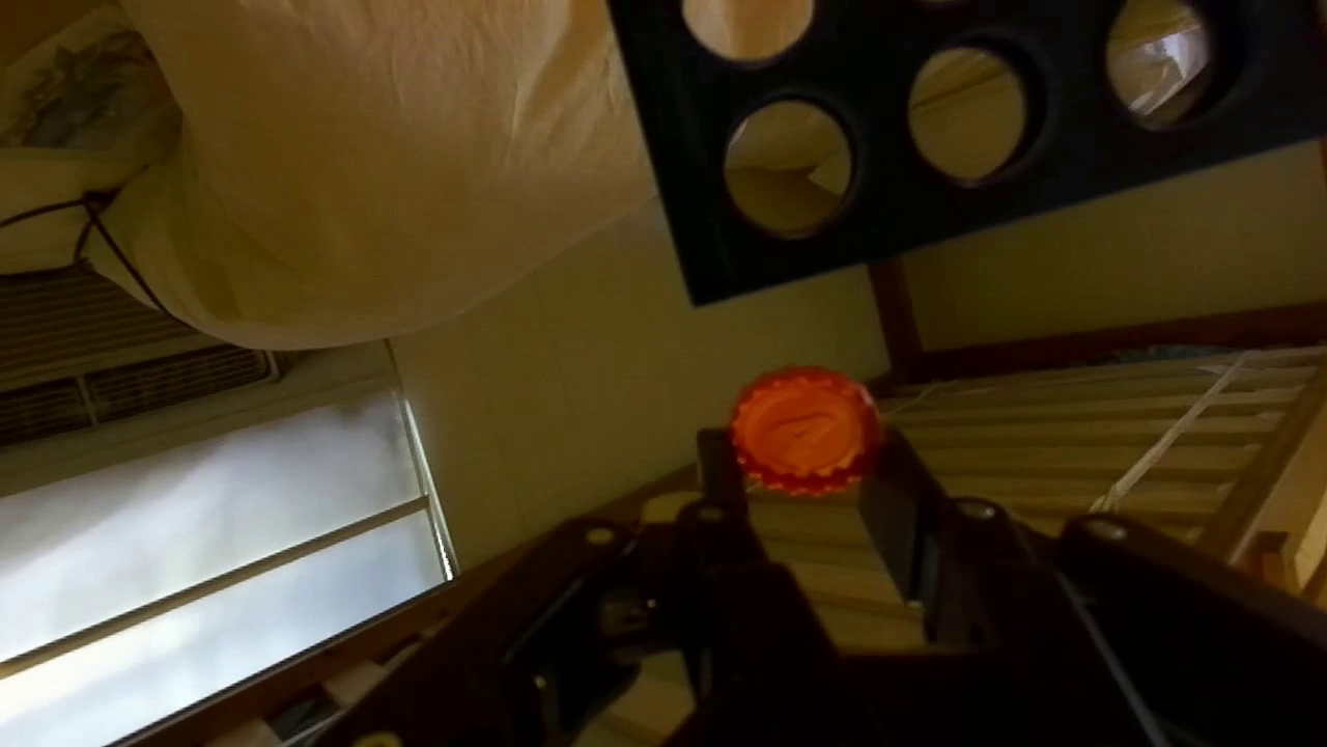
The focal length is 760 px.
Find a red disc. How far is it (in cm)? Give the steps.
Location: (803, 413)
Opposite edges: (731, 431), (880, 431)
Size in pixels = 880 - 731 = 149 px
True size ≈ 3.1 cm
Depth = focal length · true size / size in pixels = 760 · 3.1 / 149 = 15.8 cm
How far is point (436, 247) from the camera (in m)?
0.463
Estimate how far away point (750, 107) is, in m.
0.140
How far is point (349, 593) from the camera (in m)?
1.208
